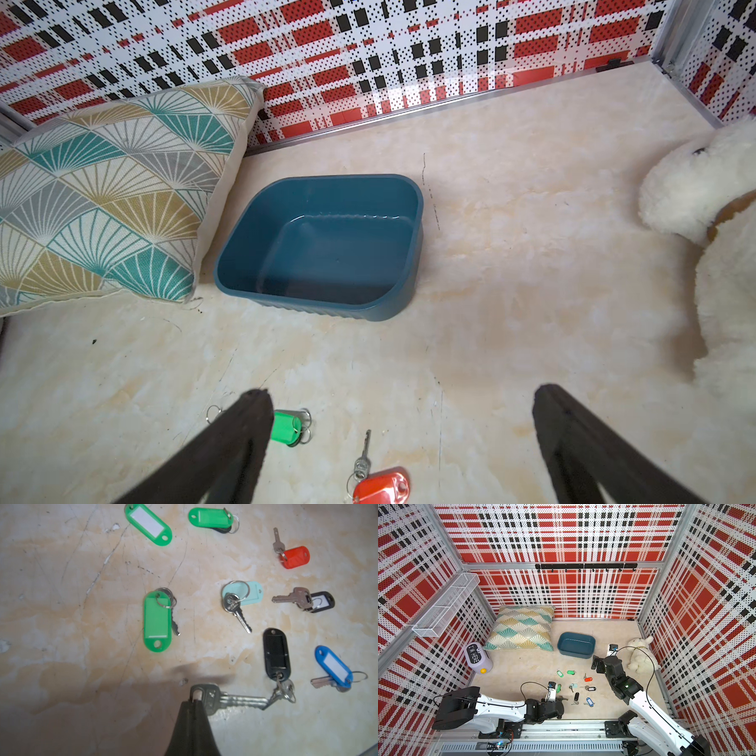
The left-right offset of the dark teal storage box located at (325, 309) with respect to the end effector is seven centimetres left.
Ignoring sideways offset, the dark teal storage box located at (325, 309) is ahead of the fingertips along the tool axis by sixteen centimetres.
